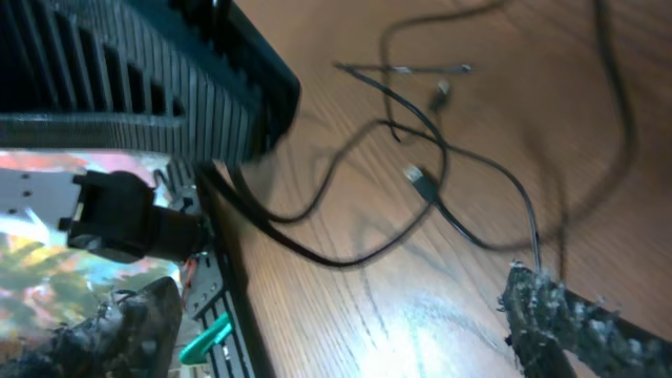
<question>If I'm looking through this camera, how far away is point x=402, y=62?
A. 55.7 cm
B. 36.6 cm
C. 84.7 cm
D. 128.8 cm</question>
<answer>B. 36.6 cm</answer>
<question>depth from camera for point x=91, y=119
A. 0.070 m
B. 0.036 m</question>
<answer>A. 0.070 m</answer>
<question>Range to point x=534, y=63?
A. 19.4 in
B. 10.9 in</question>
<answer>B. 10.9 in</answer>
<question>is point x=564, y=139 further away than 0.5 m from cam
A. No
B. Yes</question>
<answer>A. No</answer>
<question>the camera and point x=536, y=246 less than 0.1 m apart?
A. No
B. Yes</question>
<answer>A. No</answer>
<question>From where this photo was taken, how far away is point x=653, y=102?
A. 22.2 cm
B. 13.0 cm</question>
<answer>A. 22.2 cm</answer>
